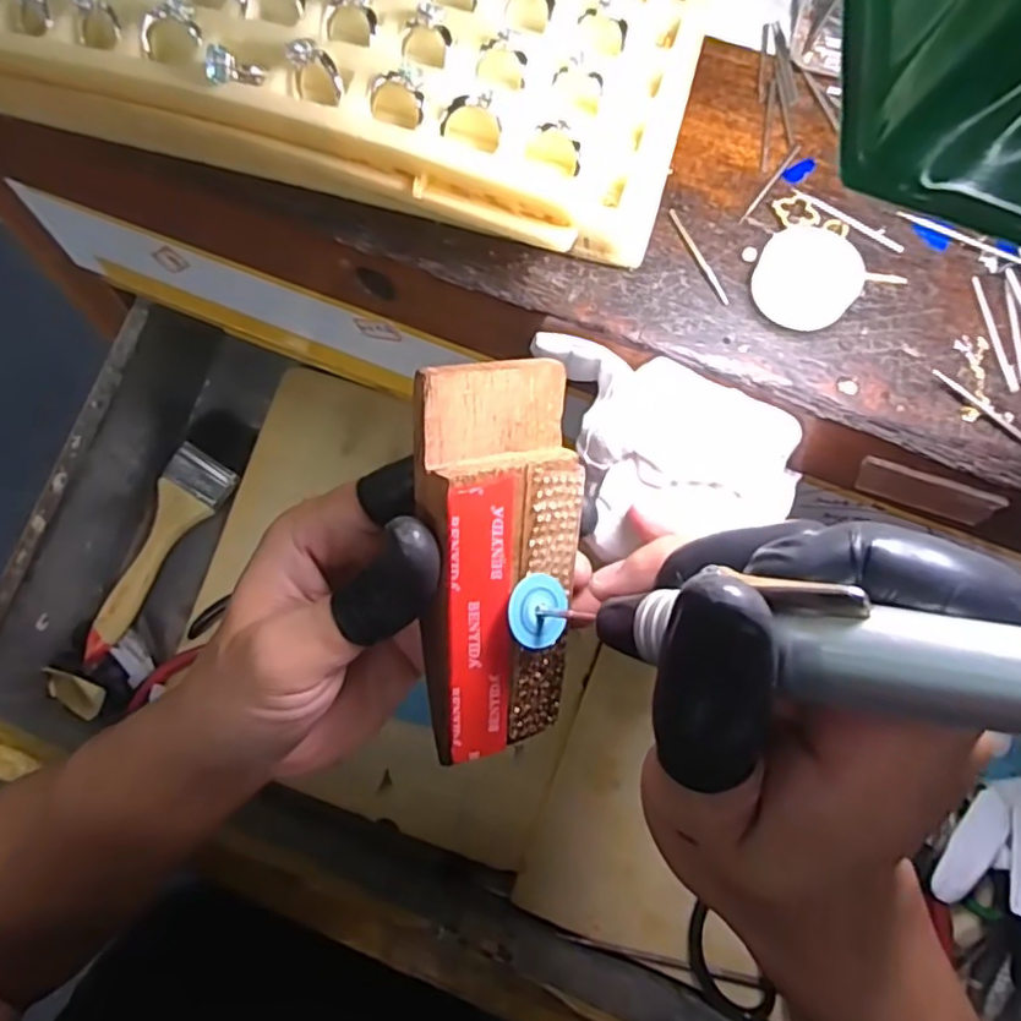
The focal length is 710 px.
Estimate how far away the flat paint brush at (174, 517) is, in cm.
48.6
